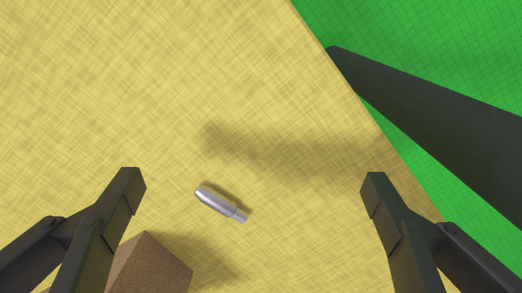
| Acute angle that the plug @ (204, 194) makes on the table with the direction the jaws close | 37° |
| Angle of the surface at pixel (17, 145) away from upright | 90° |
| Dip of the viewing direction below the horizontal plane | 63° |
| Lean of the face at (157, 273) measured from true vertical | 0° |
